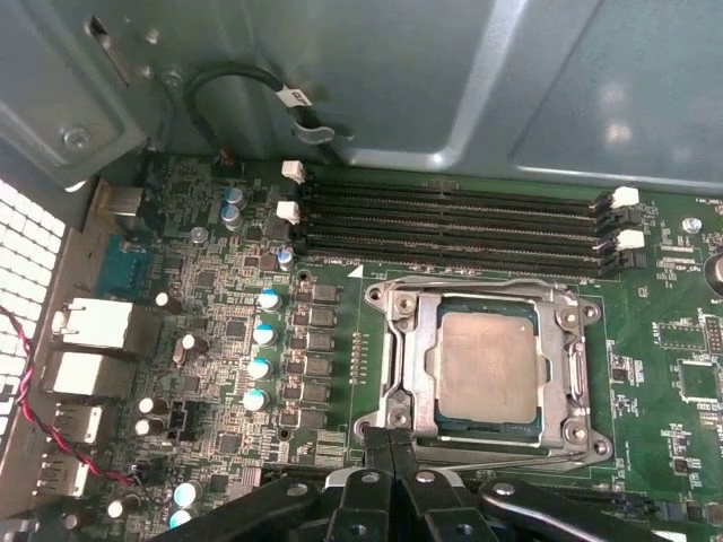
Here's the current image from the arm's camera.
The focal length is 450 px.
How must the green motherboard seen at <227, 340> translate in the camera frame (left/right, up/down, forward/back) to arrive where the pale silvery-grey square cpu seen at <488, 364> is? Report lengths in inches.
right by 4.2 in, down by 0.3 in, back by 0.4 in
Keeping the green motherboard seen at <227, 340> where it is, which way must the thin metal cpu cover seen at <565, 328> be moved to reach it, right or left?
left
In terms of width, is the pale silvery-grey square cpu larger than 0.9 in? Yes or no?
yes
